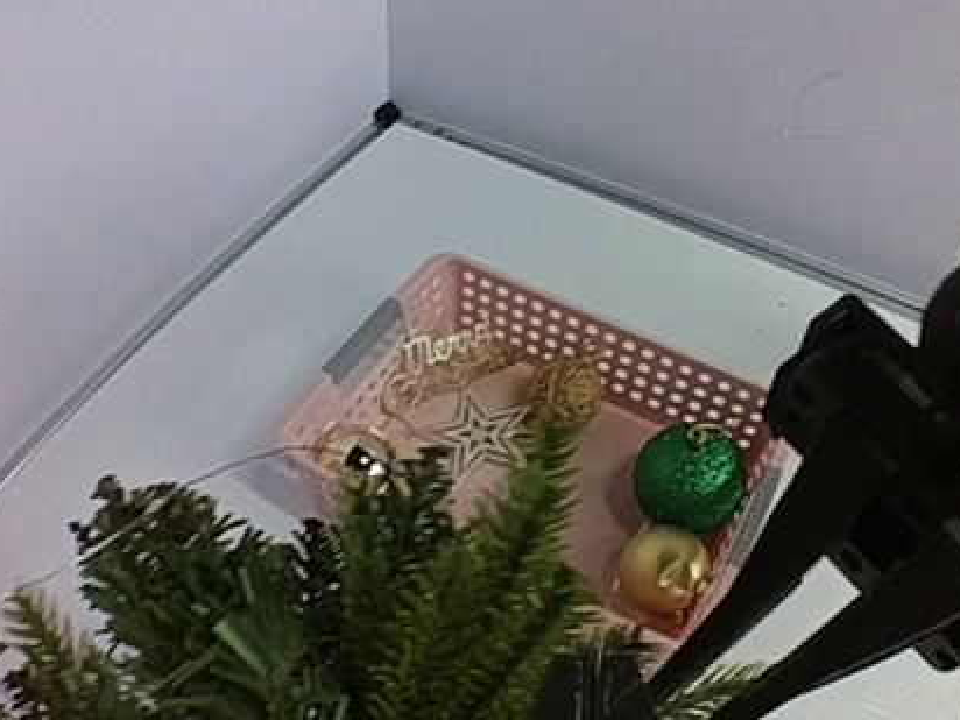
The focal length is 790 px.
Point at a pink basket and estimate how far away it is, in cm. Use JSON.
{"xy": [658, 385], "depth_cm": 57.9}
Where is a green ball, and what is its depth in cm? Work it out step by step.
Pixel: (690, 467)
Endpoints: (637, 478), (746, 478)
Size in the image = 746 - 637 = 109 px
Actual size ≈ 7.3 cm
Depth = focal length × actual size / size in the image = 790 × 7.3 / 109 = 52.9 cm
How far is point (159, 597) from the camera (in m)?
0.178
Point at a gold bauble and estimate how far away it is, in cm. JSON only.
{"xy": [662, 565], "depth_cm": 47.0}
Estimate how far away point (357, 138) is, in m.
0.848
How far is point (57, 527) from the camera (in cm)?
46.5
